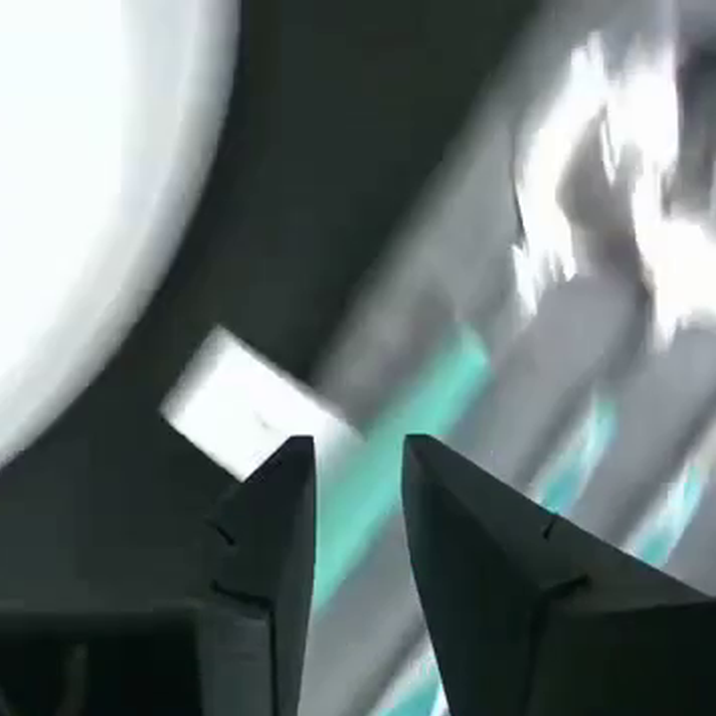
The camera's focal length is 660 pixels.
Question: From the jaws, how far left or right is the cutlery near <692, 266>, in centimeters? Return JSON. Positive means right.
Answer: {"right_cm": 8.3}

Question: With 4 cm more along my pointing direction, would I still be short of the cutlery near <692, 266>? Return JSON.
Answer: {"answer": true}

